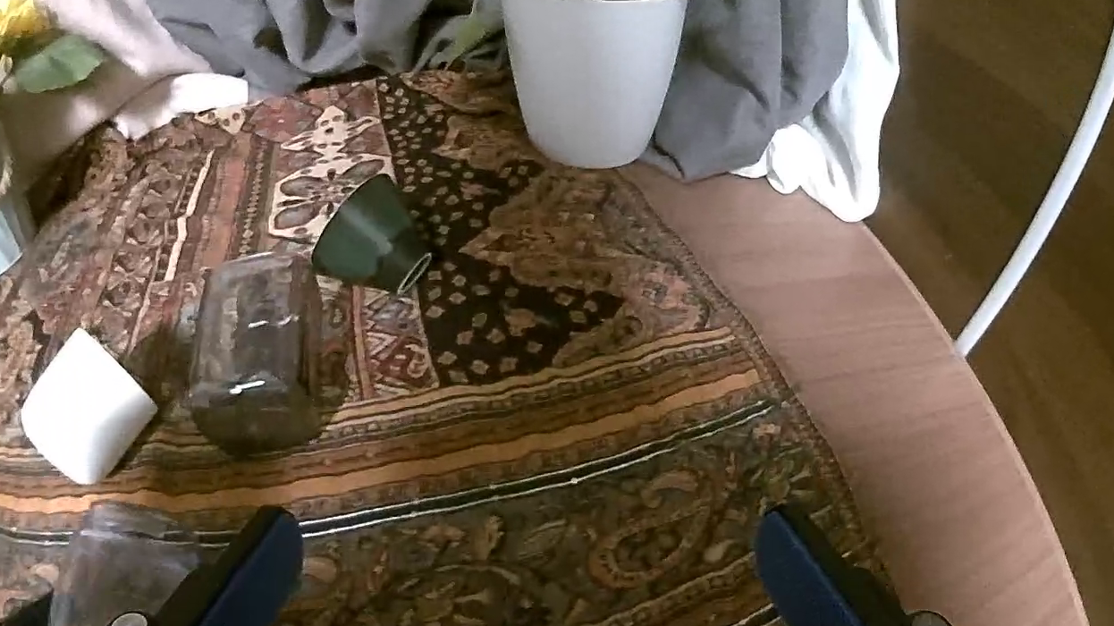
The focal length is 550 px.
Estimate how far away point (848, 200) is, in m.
0.401
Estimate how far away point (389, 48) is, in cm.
44.7
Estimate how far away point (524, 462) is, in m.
0.259
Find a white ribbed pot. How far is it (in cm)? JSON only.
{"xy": [591, 64], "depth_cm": 34.7}
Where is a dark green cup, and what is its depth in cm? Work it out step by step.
Position in the image: (373, 242)
Opposite edges: (342, 280), (409, 213)
Span in pixels = sqrt((409 - 342)^2 + (280 - 213)^2) = 95 px
True span ≈ 5.6 cm
Depth = focal length * true span / span in pixels = 550 * 5.6 / 95 = 32.4 cm
